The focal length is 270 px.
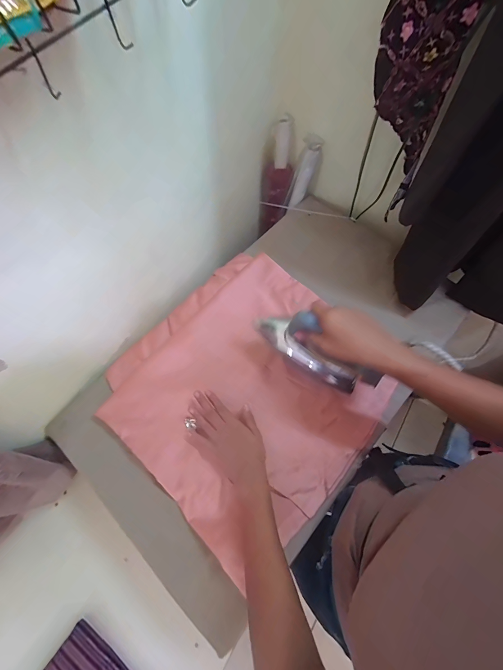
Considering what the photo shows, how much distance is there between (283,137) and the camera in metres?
0.658

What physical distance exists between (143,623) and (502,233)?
1035 mm

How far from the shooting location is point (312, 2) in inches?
17.81

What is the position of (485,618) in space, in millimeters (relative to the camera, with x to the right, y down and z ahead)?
(209, 254, 246)

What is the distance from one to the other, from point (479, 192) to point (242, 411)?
586 mm

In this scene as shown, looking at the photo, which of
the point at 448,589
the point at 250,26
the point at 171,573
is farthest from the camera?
the point at 250,26

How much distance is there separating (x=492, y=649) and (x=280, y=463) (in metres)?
0.298

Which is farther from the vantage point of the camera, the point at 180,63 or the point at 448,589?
the point at 180,63

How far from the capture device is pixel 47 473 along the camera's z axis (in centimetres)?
50.4

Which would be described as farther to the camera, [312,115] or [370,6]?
[312,115]

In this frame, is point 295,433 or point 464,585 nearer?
point 464,585

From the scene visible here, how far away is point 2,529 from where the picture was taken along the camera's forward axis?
0.540 meters

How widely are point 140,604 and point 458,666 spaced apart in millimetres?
575

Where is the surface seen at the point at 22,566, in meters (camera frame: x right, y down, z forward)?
(-0.460, 0.466, 0.552)

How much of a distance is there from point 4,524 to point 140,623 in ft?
1.082

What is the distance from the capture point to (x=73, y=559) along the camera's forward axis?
572 millimetres

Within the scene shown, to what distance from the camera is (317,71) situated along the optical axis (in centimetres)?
52.9

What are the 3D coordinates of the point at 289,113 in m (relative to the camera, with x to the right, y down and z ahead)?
(0.089, -0.511, 0.633)

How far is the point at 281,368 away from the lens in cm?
55.0

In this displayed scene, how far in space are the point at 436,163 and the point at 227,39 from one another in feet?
1.354

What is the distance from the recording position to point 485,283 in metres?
0.652

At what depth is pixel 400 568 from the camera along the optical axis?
0.275 m

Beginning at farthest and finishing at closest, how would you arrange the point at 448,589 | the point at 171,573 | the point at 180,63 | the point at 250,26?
the point at 250,26
the point at 171,573
the point at 180,63
the point at 448,589
